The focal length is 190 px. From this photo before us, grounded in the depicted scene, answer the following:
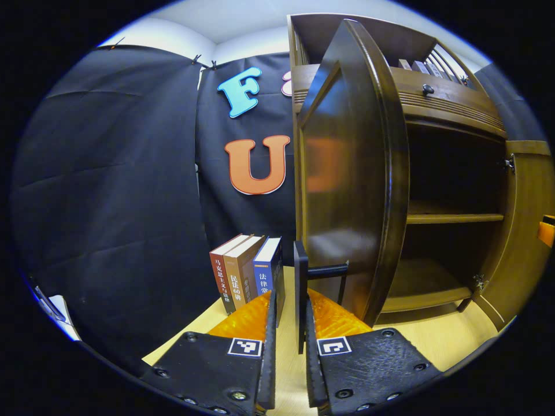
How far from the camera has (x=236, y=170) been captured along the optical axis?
2.582ft

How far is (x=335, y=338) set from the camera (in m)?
0.06

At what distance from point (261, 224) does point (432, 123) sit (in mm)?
755

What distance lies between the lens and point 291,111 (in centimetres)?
70.5

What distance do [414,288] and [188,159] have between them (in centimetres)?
99.7

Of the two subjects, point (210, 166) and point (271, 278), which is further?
point (210, 166)

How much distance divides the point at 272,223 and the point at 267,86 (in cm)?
73.8

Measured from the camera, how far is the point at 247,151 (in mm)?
769

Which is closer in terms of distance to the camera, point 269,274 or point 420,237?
point 269,274

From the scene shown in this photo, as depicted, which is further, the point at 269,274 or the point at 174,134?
the point at 174,134

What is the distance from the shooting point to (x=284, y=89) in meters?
0.68

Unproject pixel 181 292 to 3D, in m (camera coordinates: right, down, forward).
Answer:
(-0.455, 0.436, 0.691)

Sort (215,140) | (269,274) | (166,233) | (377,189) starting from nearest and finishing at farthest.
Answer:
1. (377,189)
2. (269,274)
3. (166,233)
4. (215,140)

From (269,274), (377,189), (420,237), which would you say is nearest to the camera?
(377,189)

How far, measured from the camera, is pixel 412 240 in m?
0.57

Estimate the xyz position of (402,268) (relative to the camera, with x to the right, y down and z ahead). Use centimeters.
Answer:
(42.9, 23.9, 50.3)

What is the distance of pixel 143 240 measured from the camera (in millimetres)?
563

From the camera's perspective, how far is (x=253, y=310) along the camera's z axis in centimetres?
10.2

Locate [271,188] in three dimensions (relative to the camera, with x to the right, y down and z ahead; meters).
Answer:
(-0.026, -0.097, 0.783)

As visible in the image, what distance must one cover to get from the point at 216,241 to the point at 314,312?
0.85 m

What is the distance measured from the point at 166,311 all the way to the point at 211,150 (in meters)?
0.87

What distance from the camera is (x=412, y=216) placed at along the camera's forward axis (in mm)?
277

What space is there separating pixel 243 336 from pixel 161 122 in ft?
2.68
